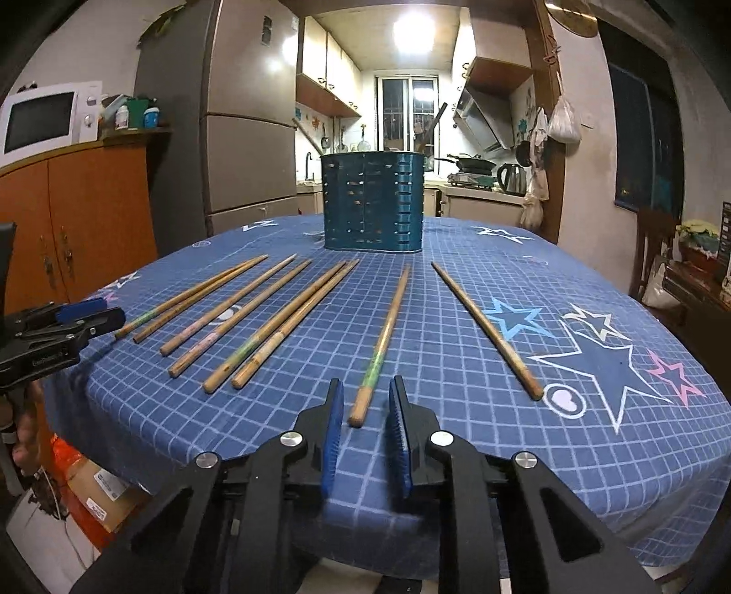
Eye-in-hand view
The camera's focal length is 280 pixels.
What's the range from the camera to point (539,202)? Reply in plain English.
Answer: Maybe 117 cm.
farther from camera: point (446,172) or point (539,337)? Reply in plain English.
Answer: Point (446,172) is farther.
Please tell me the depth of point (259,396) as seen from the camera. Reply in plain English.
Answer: It's roughly 13 cm from the lens.
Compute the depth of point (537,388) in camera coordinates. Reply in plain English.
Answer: 13 cm from the camera.
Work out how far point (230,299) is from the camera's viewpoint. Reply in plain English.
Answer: I'd estimate 24 cm.
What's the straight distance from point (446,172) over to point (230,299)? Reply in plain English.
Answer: About 348 cm apart.
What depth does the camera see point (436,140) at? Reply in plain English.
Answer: About 293 cm.
